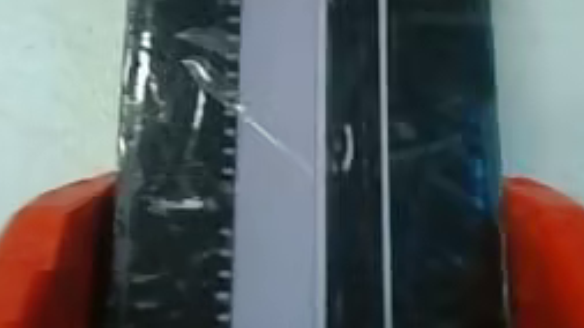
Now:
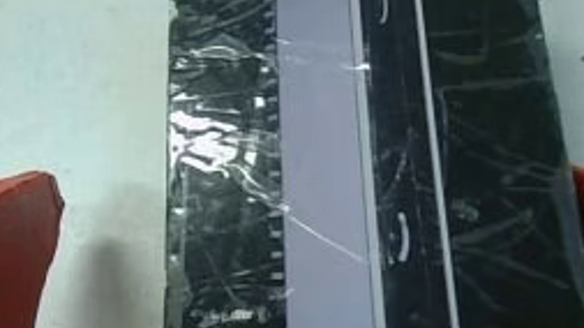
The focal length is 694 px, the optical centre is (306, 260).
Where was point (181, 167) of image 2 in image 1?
moved
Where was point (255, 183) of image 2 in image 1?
moved
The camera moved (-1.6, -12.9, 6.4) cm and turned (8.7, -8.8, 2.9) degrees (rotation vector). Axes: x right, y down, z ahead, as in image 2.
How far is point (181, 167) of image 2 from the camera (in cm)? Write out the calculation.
Same point in image 1: it moved, so can't triangulate
Depth ≈ 10.3 cm
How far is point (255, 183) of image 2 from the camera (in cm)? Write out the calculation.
Same point in image 1: it moved, so can't triangulate
Depth ≈ 10.1 cm
